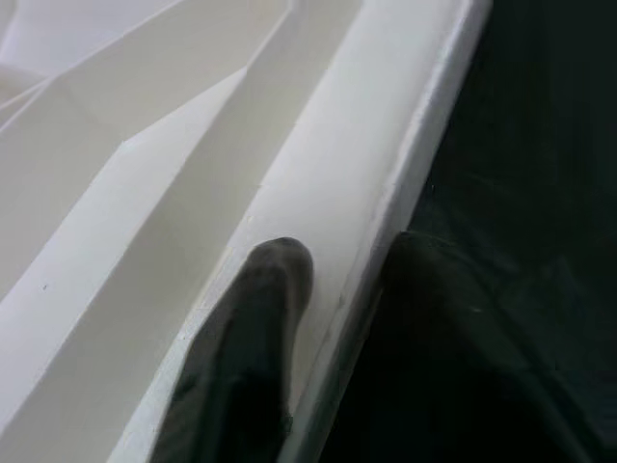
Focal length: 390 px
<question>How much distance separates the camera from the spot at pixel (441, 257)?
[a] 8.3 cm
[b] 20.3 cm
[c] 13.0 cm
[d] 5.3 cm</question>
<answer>[a] 8.3 cm</answer>
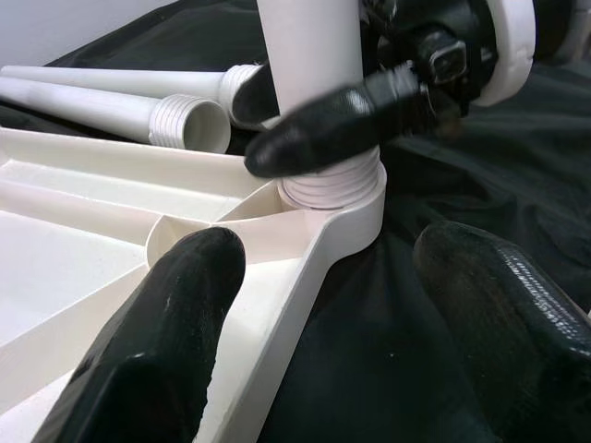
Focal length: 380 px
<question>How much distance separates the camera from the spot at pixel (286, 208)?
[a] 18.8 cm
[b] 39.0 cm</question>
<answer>[a] 18.8 cm</answer>
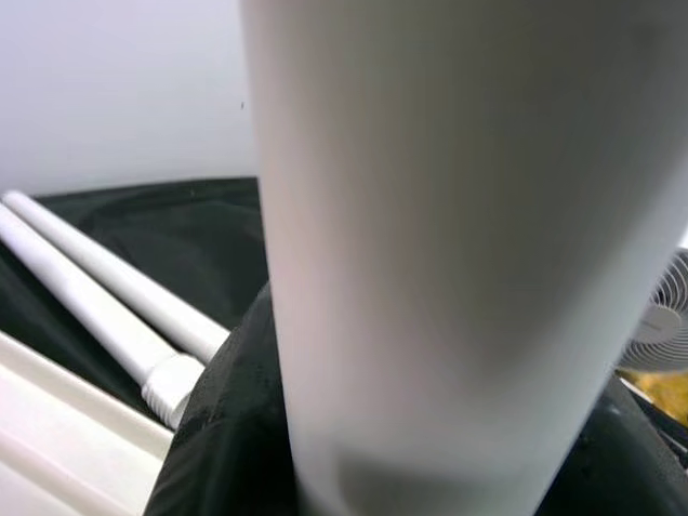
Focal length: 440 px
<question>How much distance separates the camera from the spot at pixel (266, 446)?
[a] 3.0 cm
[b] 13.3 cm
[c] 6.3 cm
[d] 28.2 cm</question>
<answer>[c] 6.3 cm</answer>
